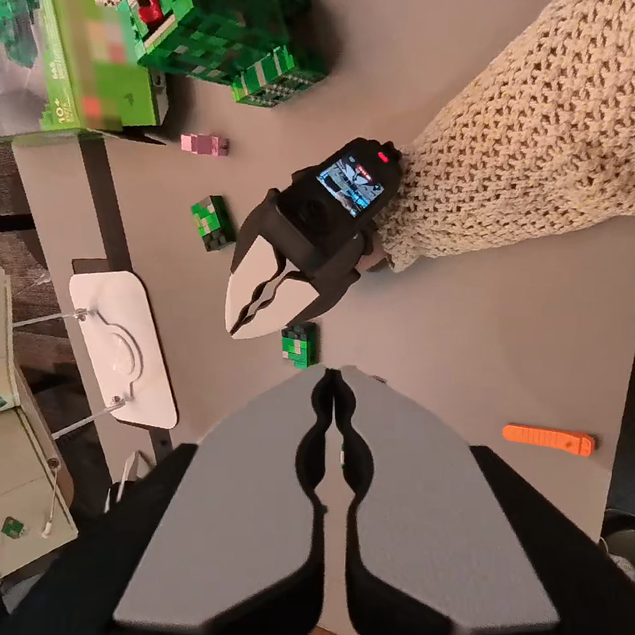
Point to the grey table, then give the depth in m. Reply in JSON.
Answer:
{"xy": [471, 359], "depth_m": 0.418}

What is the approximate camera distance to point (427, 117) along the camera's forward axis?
0.401m

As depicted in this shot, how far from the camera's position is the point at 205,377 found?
61.7 cm

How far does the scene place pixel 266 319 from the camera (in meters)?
0.388

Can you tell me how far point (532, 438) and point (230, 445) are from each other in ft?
1.234

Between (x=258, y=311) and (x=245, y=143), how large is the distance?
7.77 inches

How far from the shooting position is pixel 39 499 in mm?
534

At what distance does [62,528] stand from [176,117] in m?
0.496

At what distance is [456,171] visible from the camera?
33.8 centimetres

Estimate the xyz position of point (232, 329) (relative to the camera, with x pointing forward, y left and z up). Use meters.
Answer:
(0.405, 0.072, -0.014)

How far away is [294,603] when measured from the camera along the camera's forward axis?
6.3cm

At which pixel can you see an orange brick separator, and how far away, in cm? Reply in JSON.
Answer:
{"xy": [549, 440], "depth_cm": 38.6}

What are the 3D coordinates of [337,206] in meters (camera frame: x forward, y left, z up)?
(0.287, -0.012, 0.061)

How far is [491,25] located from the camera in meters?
0.365

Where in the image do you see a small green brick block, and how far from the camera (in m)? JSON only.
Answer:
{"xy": [299, 343], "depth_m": 0.499}

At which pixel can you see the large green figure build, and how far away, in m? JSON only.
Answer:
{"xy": [220, 27], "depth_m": 0.350}

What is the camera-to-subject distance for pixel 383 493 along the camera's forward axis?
0.079m
